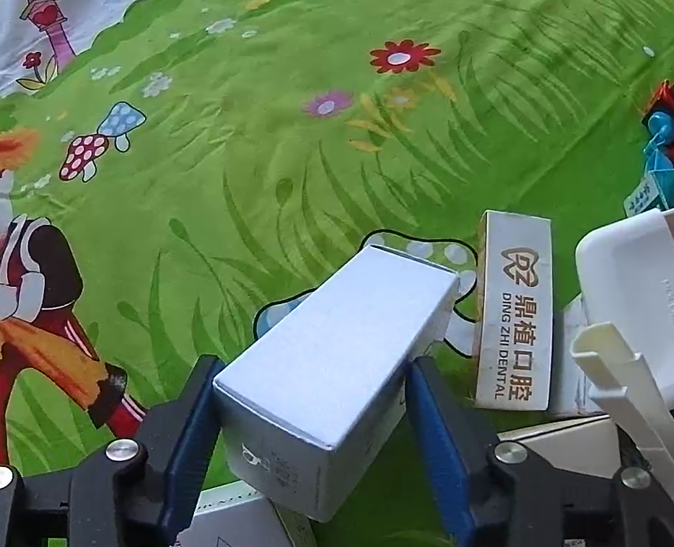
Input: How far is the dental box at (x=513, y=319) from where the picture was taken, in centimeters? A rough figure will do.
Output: about 16 cm
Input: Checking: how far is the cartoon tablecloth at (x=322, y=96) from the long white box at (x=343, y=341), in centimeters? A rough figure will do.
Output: about 16 cm
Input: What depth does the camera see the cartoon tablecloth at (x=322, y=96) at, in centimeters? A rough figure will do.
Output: about 23 cm
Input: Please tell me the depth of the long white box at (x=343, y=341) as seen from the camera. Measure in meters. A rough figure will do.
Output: about 0.12 m
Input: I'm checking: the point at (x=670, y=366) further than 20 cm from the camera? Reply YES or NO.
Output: NO
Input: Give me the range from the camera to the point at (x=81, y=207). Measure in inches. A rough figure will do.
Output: about 9 in
